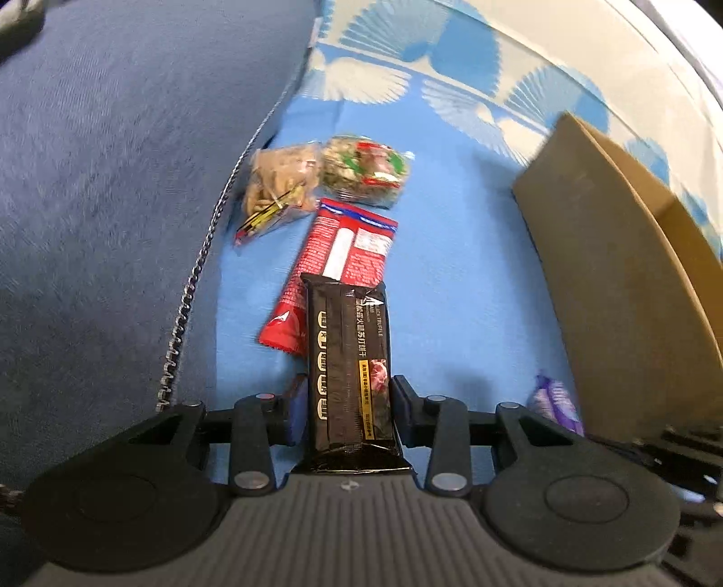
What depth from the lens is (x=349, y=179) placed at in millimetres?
256

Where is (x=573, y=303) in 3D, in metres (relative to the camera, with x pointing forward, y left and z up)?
(0.250, -0.194, -0.002)

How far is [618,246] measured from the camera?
20.2 centimetres

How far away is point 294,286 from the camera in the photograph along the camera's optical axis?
0.20 metres

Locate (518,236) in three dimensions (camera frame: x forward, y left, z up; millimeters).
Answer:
(320, -175, 69)

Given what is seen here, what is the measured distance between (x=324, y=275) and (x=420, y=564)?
0.602 ft

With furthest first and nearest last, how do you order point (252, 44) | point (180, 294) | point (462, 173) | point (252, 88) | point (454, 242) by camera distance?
point (462, 173) → point (454, 242) → point (252, 88) → point (252, 44) → point (180, 294)

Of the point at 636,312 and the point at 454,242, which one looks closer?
the point at 636,312

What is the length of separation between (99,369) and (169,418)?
1.08 inches

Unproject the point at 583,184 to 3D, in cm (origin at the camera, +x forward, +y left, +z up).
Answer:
(24.6, -21.6, 10.9)

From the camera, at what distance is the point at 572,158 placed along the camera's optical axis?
0.26 m

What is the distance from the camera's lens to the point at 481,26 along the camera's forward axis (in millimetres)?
383

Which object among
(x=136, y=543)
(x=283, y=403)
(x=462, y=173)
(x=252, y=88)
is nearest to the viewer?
(x=136, y=543)

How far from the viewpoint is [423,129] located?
0.40 meters

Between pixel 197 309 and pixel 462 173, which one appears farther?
pixel 462 173

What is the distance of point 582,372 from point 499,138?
15.68 inches

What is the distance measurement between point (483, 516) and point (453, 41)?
0.60 m

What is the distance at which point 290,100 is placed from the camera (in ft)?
1.21

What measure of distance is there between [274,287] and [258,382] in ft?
0.21

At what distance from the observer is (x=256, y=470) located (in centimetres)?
6.2

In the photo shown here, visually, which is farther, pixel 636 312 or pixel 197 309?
pixel 636 312

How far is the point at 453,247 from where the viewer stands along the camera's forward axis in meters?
0.28

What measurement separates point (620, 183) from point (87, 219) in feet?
1.08
